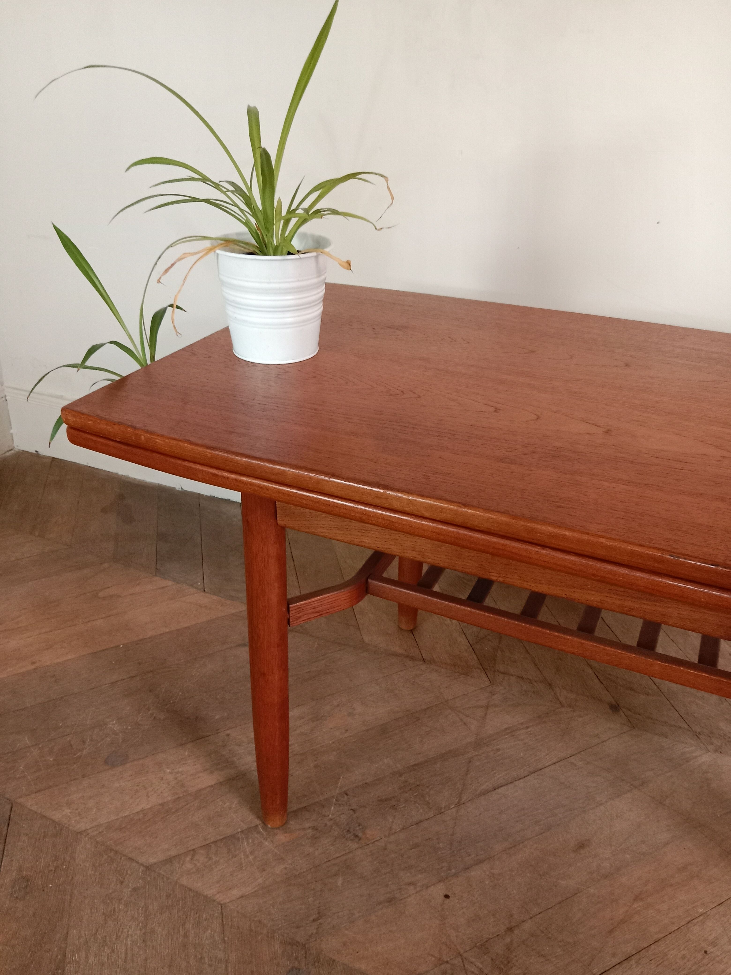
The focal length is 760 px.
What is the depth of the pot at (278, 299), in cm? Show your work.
Edge pixels: (271, 256), (271, 364)
Actual span: about 12.2 cm
Span in the image = 364 - 256 = 108 px
Depth = focal length * actual span / span in the image = 760 * 12.2 / 108 = 85.9 cm
